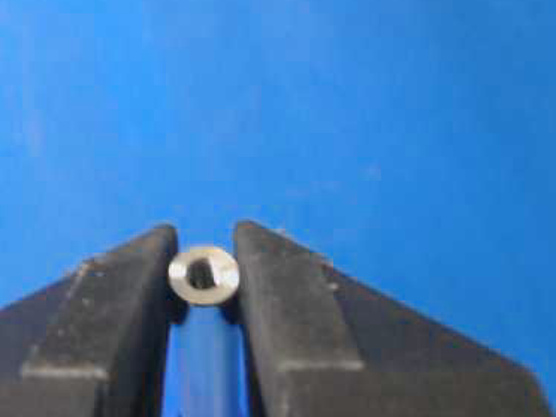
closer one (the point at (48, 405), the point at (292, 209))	point at (48, 405)
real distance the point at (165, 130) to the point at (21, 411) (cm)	21
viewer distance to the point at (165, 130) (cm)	28
